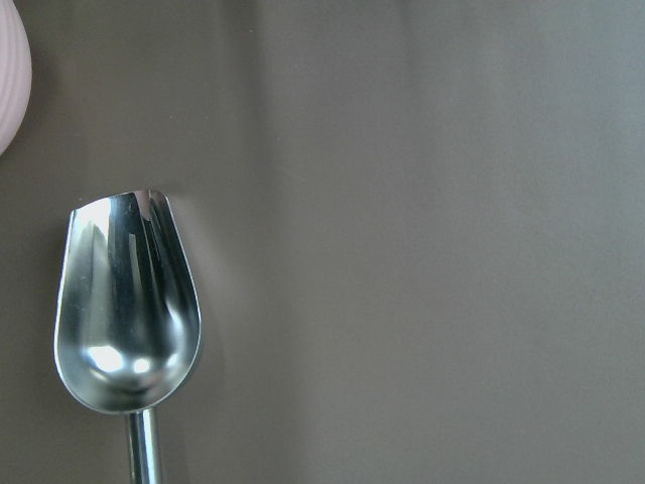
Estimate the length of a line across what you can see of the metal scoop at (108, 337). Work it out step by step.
True size ≈ 9.6 cm
Endpoints: (54, 337), (200, 337)
Size in the image = 200 - 54 = 146 px
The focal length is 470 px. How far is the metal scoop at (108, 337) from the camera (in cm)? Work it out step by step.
Depth = focal length · true size / size in the image = 470 · 9.6 / 146 = 30.9 cm
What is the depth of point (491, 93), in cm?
32.5
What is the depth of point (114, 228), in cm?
32.1
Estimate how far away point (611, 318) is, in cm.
31.8
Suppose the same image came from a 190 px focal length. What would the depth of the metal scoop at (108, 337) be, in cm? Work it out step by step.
Depth = focal length · true size / size in the image = 190 · 9.6 / 146 = 12.5 cm
